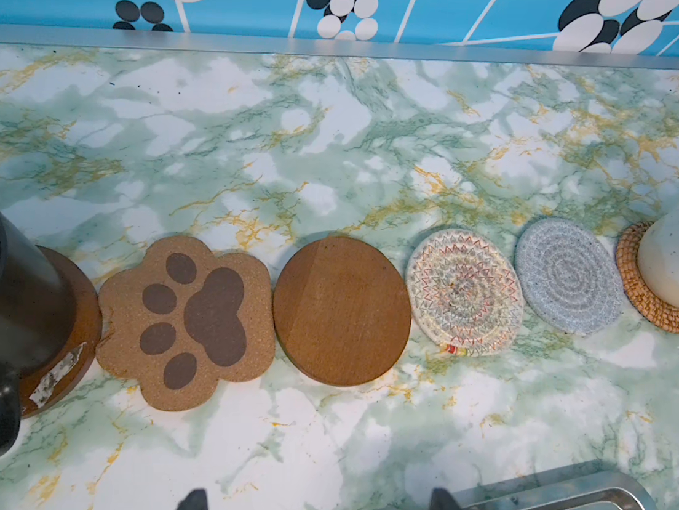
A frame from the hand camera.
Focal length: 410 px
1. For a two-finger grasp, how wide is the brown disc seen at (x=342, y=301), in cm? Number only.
10.9
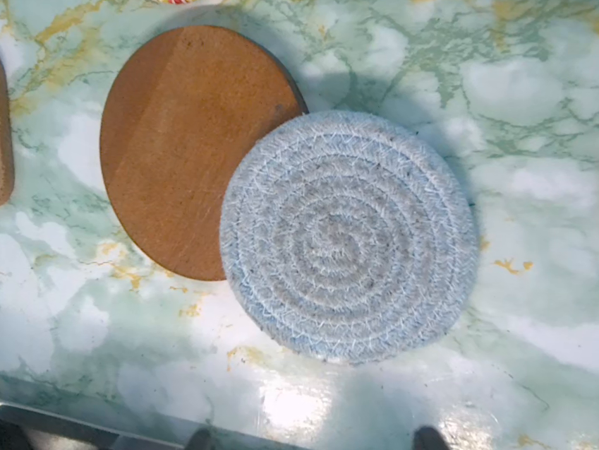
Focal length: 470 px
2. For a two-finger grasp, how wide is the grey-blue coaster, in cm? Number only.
10.4
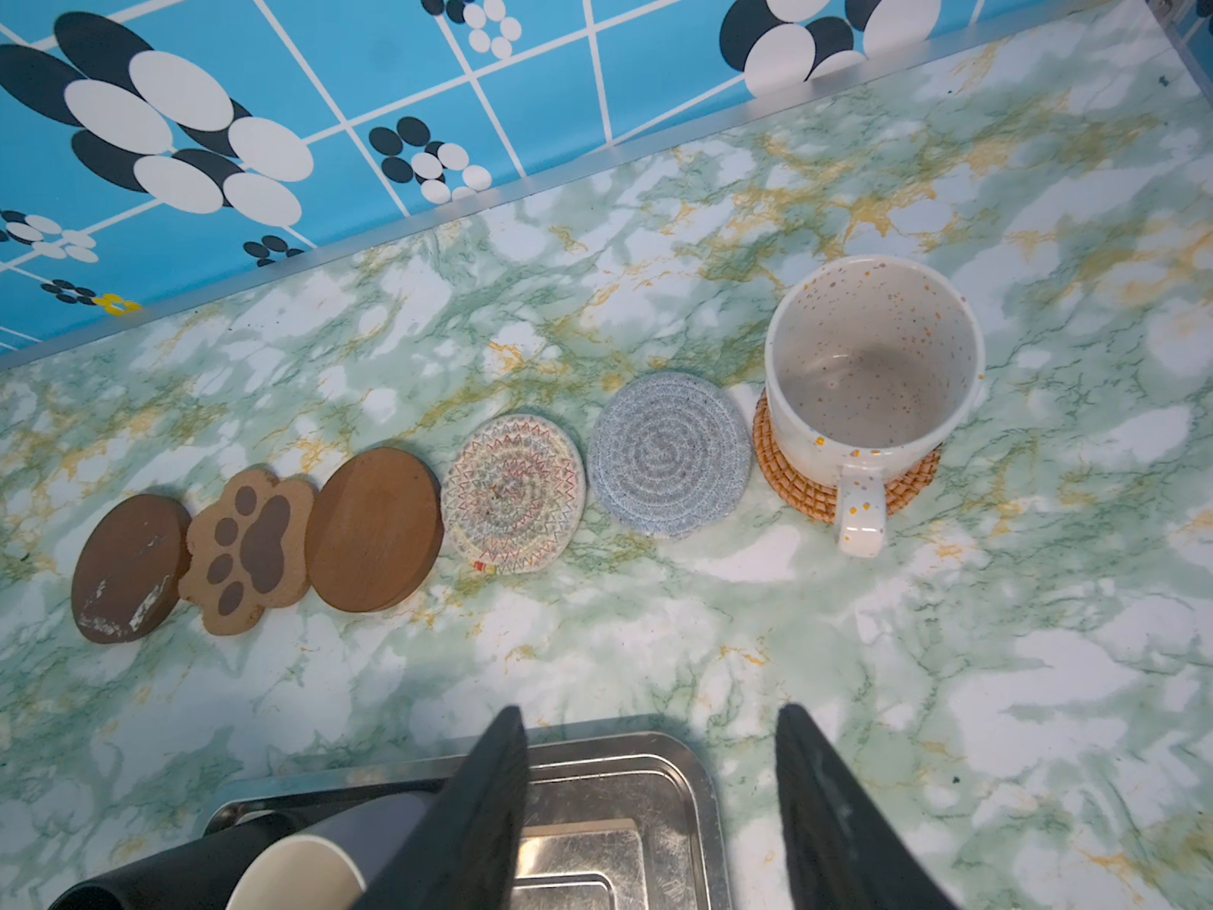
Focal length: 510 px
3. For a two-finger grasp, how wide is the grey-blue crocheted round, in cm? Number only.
10.6
